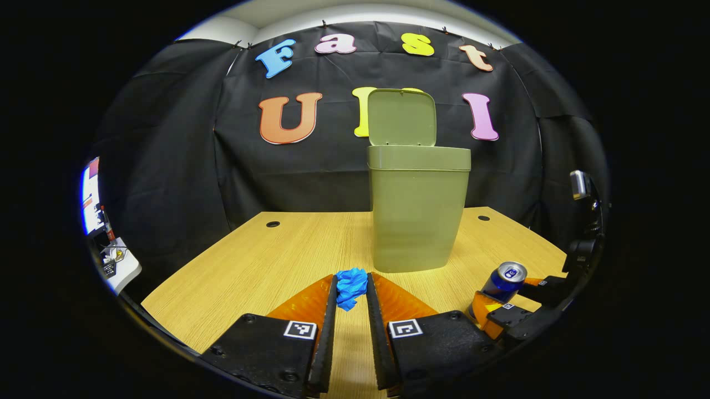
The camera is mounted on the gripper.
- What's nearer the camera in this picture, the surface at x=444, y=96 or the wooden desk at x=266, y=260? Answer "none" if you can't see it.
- The wooden desk at x=266, y=260
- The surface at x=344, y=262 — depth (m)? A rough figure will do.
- 0.39 meters
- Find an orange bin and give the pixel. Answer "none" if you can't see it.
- none
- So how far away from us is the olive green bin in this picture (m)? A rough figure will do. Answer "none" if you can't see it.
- 0.28 meters
